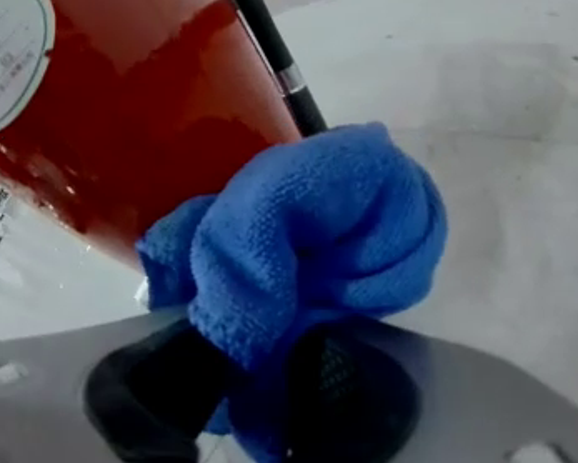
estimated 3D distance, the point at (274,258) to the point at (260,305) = 0.016 m
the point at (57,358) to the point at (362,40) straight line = 0.361 m
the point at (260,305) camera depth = 0.082 m
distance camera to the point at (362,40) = 0.245 m
